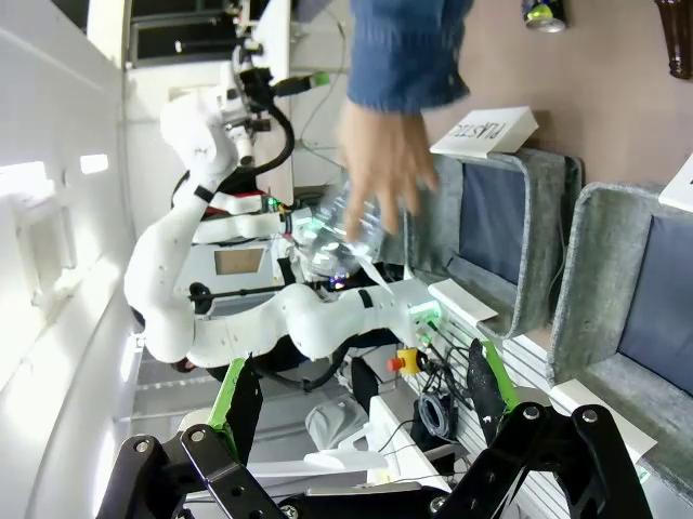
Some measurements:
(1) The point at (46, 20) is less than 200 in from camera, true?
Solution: Yes.
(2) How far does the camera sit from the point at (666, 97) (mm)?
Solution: About 273 mm.
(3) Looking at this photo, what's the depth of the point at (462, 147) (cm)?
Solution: About 47.5 cm.
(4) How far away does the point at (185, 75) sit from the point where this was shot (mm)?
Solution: About 4611 mm.
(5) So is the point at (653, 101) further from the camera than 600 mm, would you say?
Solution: No.
